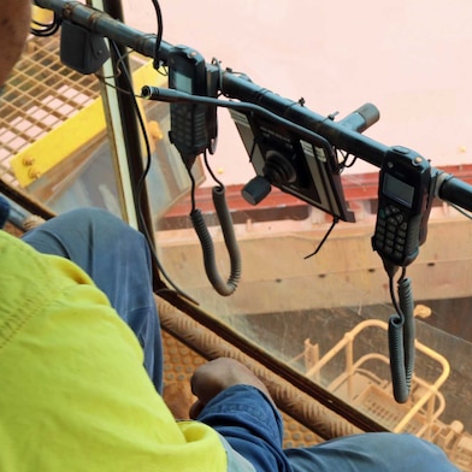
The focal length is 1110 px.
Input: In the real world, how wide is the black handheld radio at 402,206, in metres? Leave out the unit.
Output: 0.06
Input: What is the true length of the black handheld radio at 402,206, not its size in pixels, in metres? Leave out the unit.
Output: 0.13
